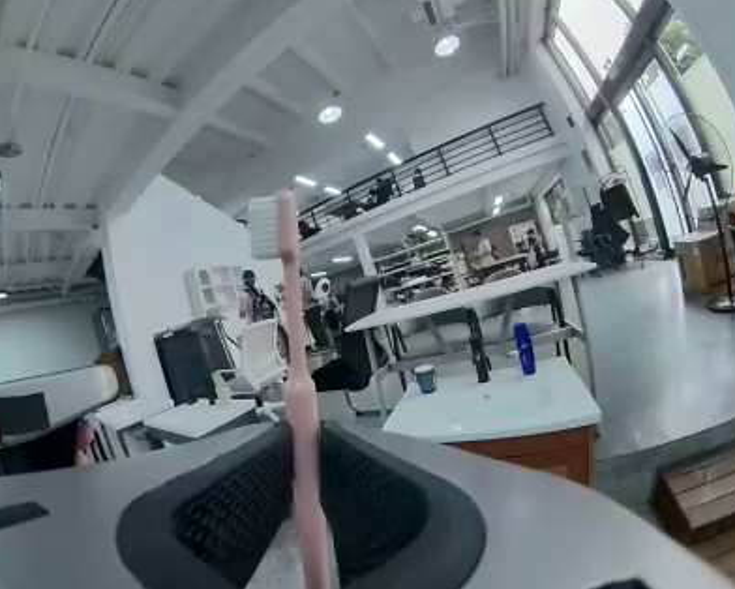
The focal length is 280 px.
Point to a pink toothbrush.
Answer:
(297, 374)

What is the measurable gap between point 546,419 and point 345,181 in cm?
775.2

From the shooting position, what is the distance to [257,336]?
2126mm

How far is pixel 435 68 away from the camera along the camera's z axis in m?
5.51

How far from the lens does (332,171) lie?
24.648ft

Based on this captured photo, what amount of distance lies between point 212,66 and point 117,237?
1.99 m

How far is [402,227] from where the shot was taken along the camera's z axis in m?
7.50

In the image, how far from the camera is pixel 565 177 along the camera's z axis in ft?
17.41

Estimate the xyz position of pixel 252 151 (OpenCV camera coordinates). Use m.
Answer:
(-3.219, -4.202, 7.125)

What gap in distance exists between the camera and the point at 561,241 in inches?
233.79

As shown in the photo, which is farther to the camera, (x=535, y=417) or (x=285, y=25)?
(x=285, y=25)

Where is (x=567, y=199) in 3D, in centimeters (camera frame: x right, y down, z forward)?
(435.4, -195.4, 547.3)

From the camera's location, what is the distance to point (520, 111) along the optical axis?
521.9 cm

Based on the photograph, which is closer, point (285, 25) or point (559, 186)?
point (285, 25)

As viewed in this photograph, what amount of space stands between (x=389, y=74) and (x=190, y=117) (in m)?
6.44

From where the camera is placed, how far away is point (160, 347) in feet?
7.15

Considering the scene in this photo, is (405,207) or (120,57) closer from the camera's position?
(120,57)

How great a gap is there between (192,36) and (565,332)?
2.58 meters
